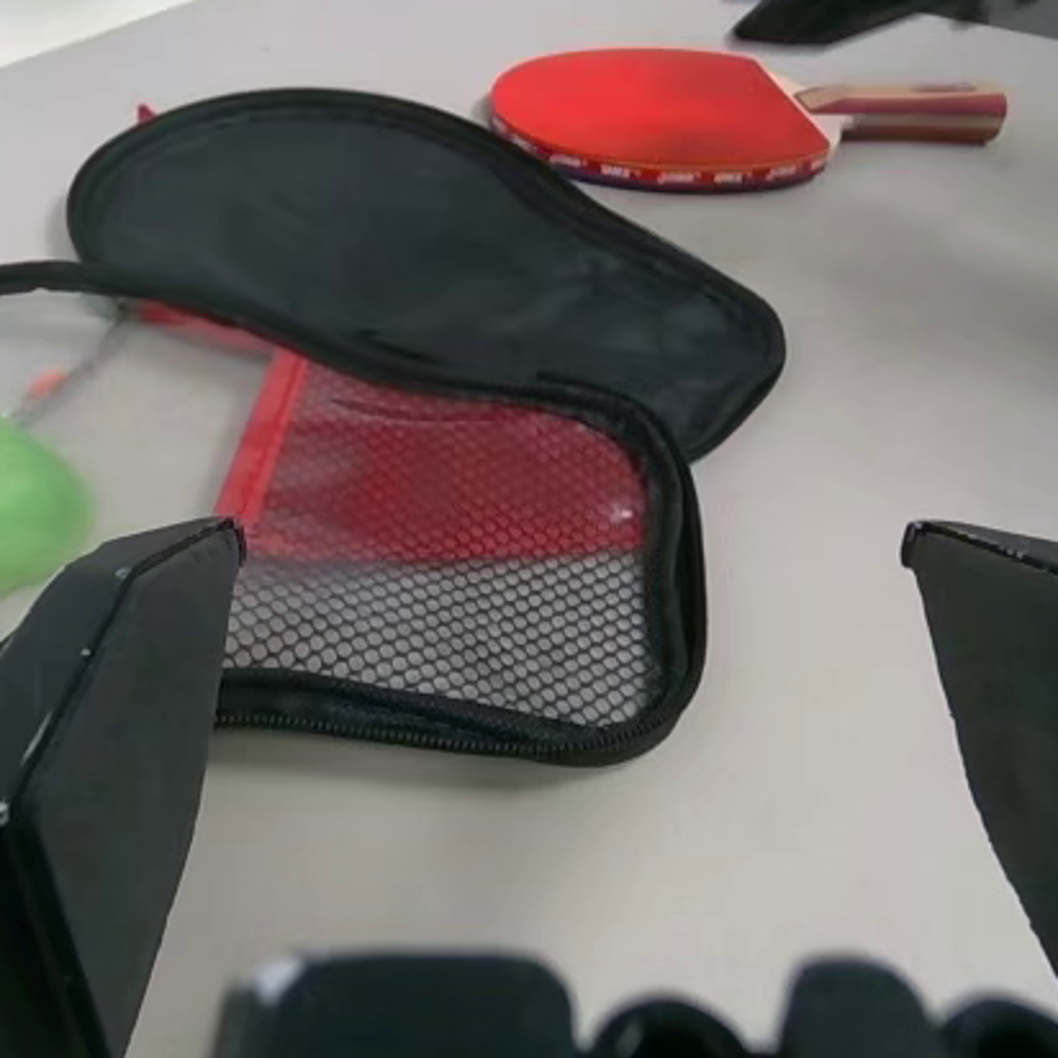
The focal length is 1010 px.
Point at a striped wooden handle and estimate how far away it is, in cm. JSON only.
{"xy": [961, 114], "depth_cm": 47.9}
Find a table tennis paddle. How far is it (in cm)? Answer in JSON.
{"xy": [589, 129], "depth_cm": 45.1}
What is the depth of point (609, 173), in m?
0.43
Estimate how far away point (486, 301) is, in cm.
34.0
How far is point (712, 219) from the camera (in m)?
0.41
